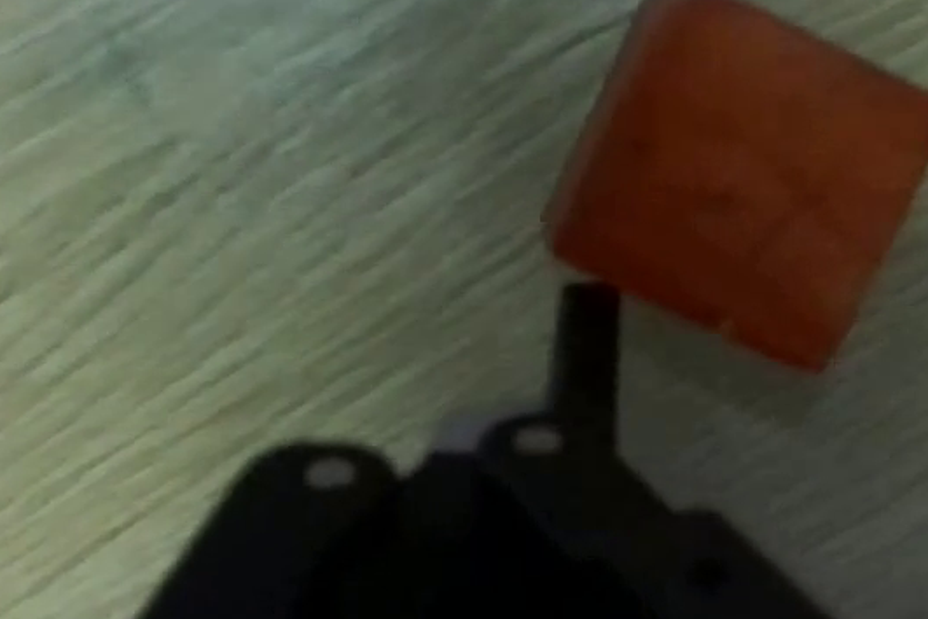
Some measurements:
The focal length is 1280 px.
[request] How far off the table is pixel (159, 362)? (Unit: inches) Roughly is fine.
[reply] 0 in
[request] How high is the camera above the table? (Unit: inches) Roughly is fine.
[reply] 8 in
